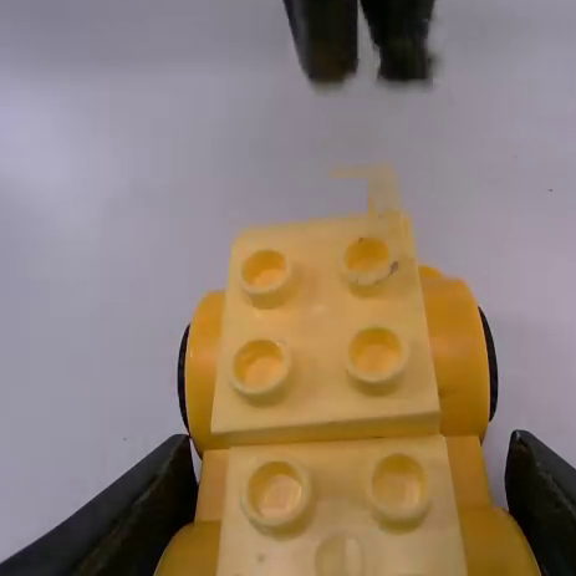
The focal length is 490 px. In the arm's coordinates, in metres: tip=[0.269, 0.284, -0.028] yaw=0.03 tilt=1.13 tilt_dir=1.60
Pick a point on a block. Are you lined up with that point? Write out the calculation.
Block: at (357, 508)
Going straight down, the gripper lands at: (353, 462)
Gap right in the picture ≈ 0.001 m
Gap up in the picture ≈ -0.015 m
Picture right, in the arm's axes = (cos(yaw), sin(yaw)) = (cos(0.03), sin(0.03)) = (1.000, 0.030)
Picture up, in the arm's axes = (-sin(yaw), cos(yaw)) = (-0.030, 1.000)
Move = gap right × picture right + gap up × picture up = 0.001 × (1.000, 0.030) + (-0.015) × (-0.030, 1.000) = (0.001, -0.015) m
Target = tip + move = (0.269, 0.284) + (0.001, -0.015) = (0.270, 0.269) m
Distance to move = √(0.001² + (-0.015)²) = 0.015 m
Lined up (within 0.02 m)? 0.015 < 0.02, so yes
